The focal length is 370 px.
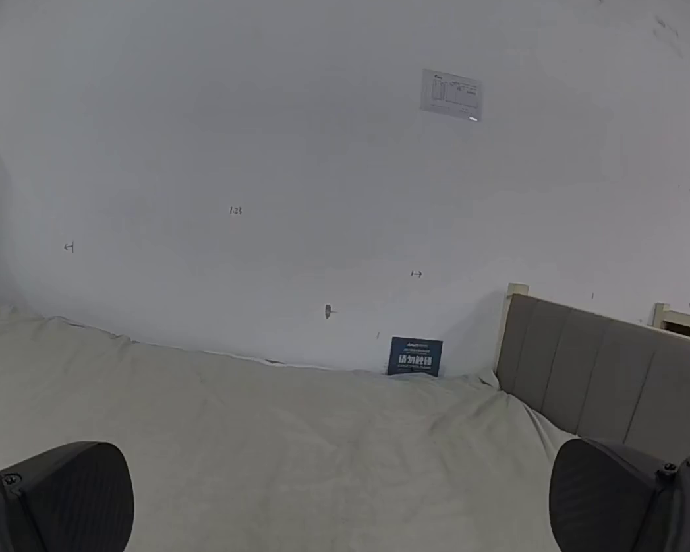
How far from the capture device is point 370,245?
119.5 cm

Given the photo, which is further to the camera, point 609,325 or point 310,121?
point 310,121

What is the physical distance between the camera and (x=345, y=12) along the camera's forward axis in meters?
1.122

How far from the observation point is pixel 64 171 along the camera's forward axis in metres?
1.114

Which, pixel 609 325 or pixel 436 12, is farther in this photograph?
pixel 436 12

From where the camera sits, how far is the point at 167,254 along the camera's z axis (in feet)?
3.808

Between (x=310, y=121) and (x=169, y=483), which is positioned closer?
(x=169, y=483)

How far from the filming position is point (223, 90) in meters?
1.127

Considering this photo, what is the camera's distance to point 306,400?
2.842ft

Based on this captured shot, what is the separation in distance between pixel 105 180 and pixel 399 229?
1048 mm

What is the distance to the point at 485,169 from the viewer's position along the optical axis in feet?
3.922

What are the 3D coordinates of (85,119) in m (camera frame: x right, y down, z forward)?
(-0.978, -0.579, 1.102)

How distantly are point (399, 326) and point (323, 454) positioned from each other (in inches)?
25.47

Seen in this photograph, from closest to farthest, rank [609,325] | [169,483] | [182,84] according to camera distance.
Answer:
[169,483]
[609,325]
[182,84]

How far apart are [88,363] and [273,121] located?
3.007 ft

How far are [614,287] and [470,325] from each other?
0.662m

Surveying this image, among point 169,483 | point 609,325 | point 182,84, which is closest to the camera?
point 169,483

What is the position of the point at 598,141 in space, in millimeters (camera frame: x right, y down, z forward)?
(1016, -528, 1209)

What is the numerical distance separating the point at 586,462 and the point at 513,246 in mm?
1269

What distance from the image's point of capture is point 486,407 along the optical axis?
891mm

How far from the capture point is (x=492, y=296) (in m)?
1.229

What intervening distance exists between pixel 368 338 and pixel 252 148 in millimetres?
731

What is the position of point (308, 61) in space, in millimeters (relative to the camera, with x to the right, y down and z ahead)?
(-127, -727, 1134)
